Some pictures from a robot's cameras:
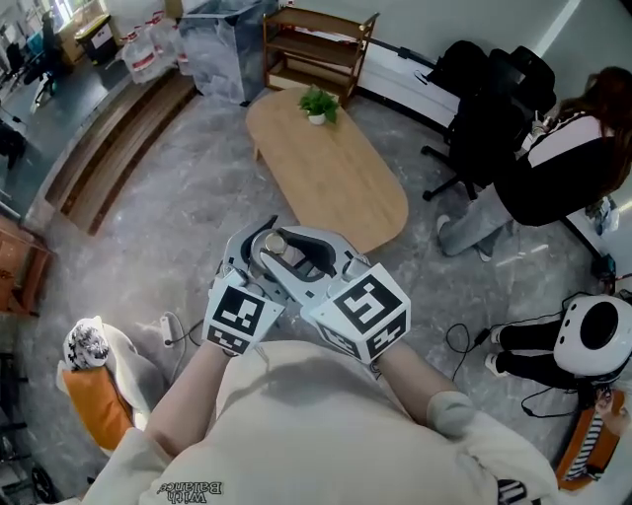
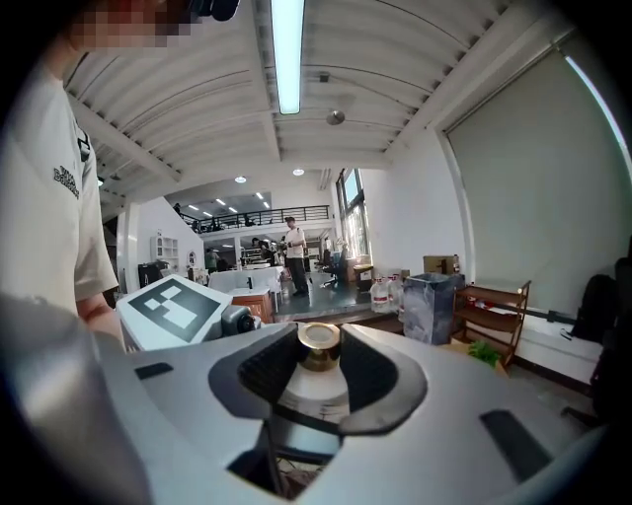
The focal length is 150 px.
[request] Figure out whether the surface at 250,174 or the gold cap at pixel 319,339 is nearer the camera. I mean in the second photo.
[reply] the gold cap at pixel 319,339
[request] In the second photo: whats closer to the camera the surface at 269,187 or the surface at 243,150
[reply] the surface at 243,150
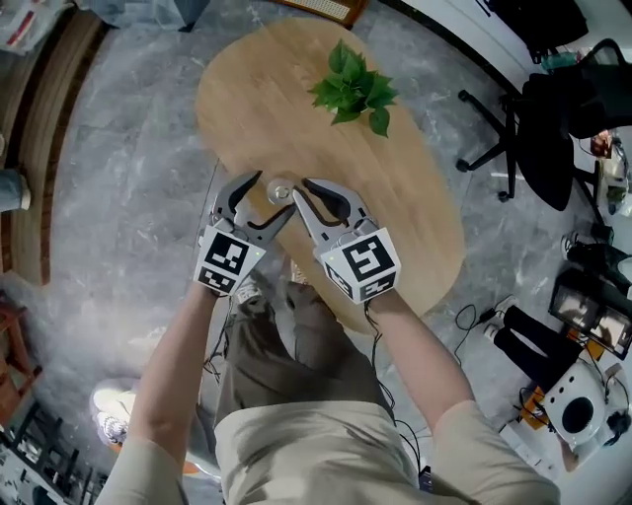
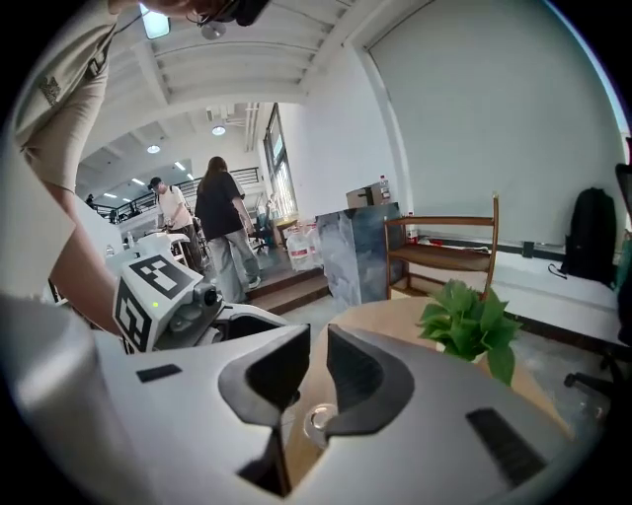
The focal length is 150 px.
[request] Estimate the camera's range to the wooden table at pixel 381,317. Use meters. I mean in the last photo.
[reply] 0.45m
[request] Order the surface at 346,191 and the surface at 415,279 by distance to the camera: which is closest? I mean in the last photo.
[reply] the surface at 415,279
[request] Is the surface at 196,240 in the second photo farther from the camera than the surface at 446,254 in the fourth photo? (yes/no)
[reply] yes
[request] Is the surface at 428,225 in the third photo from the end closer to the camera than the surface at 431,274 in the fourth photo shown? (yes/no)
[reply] no
